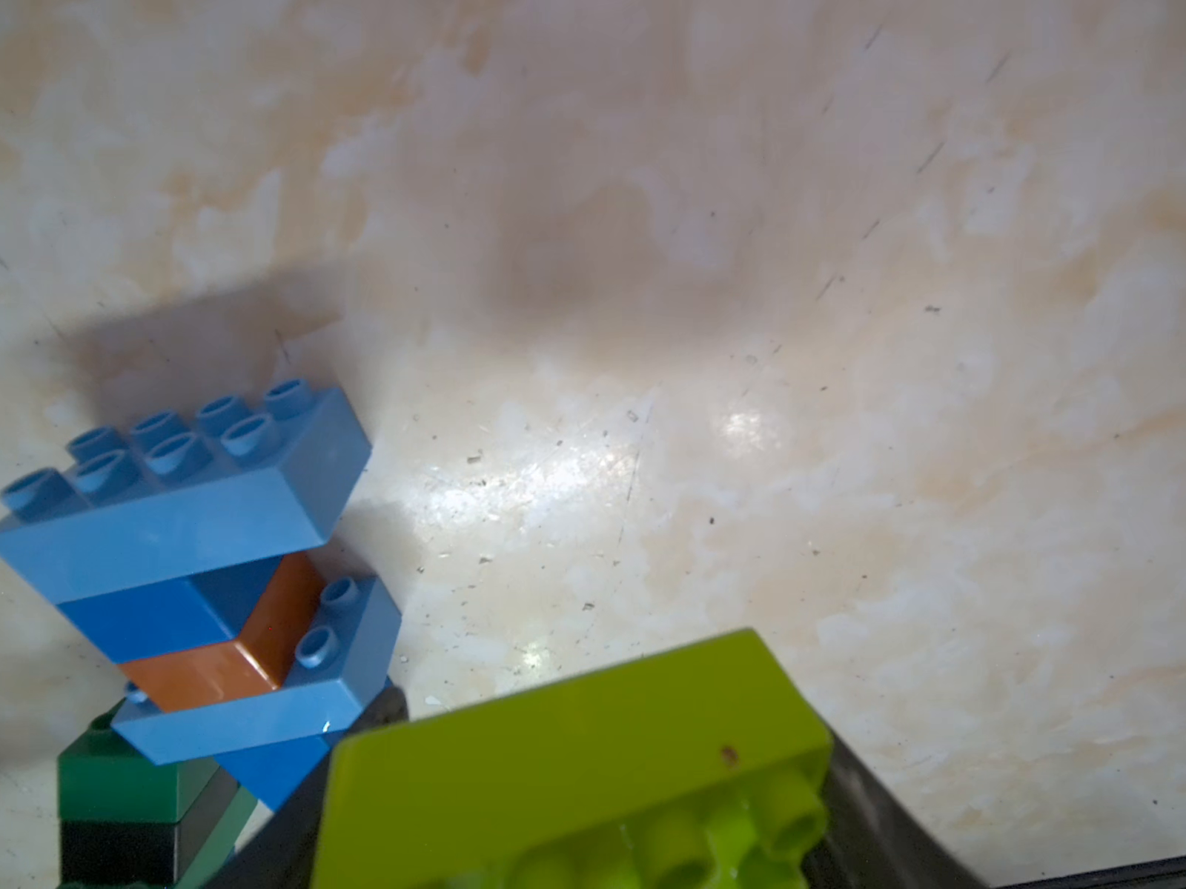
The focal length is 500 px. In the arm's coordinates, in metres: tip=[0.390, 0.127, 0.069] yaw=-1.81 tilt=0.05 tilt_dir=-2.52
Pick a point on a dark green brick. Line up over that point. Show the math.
Dark green brick: at (116, 785)
Spot straight below the gripper: (578, 516)
Error right in the image ≈ -0.133 m
Error up in the image ≈ -0.063 m
Image right, in the arm's axes = (cos(yaw), sin(yaw)) = (cos(-1.81), sin(-1.81)) = (-0.237, -0.972)
Image up, in the arm's axes = (-sin(yaw), cos(yaw)) = (0.972, -0.237)
Move = error right × image right + error up × image up = -0.133 × (-0.237, -0.972) + (-0.063) × (0.972, -0.237) = (-0.030, 0.144) m
Goal = tip + move = (0.390, 0.127) + (-0.030, 0.144) = (0.360, 0.271) m
Length of the move = √((-0.030)² + 0.144²) = 0.147 m
Already lined up (within 0.02 m)? 0.147 ≥ 0.02, so no
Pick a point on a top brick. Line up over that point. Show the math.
Top brick: at (165, 504)
Spot straight below the gripper: (578, 516)
Error right in the image ≈ -0.081 m
Error up in the image ≈ 0.032 m
Image right, in the arm's axes = (cos(yaw), sin(yaw)) = (cos(-1.81), sin(-1.81)) = (-0.237, -0.972)
Image up, in the arm's axes = (-sin(yaw), cos(yaw)) = (0.972, -0.237)
Move = error right × image right + error up × image up = -0.081 × (-0.237, -0.972) + 0.032 × (0.972, -0.237) = (0.050, 0.071) m
Goal = tip + move = (0.390, 0.127) + (0.050, 0.071) = (0.440, 0.198) m
Length of the move = √(0.050² + 0.071²) = 0.087 m
Already lined up (within 0.02 m)? 0.087 ≥ 0.02, so no
